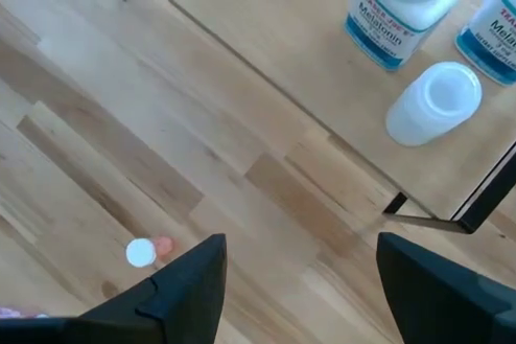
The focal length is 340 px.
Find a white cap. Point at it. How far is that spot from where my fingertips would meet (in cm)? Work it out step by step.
Where the fingertips would meet: at (308, 246), depth ≈ 10.9 cm
White cap: at (439, 102), depth ≈ 16.3 cm
Forward = object depth - fingertip depth = 16.3 - 10.9 = 5.4 cm
Right of the fingertips ≈ 6.9 cm
Down from the fingertips ≈ -6.0 cm
Straight-line distance = sqrt(forward^2 + right^2 + down^2) = sqrt(5.4^2 + 6.9^2 + (-6.0)^2) = 10.6 cm
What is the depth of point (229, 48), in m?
0.24
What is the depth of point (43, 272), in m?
0.38
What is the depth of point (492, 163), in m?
0.22
